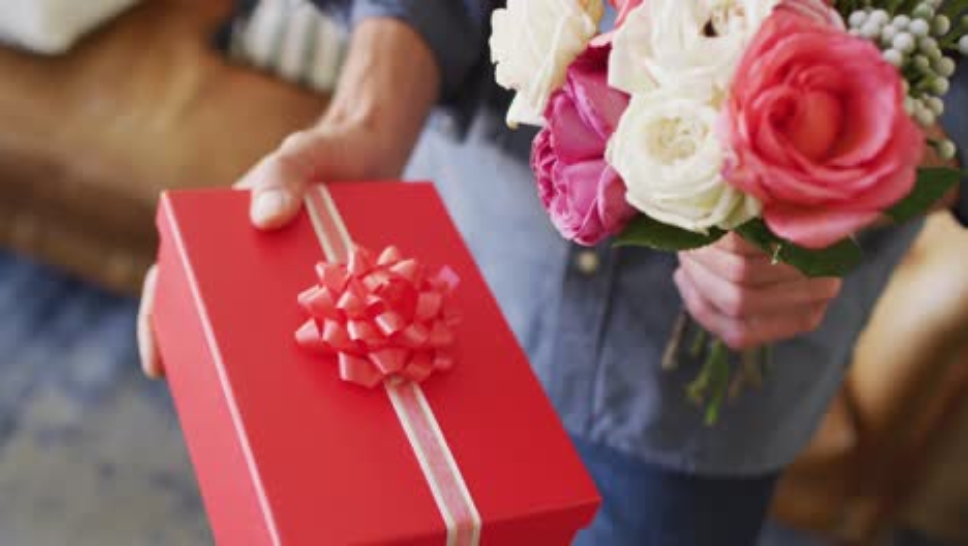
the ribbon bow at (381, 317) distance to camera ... 90.1 centimeters
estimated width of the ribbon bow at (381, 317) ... 7.7 centimeters
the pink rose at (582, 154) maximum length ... 9.0 centimeters
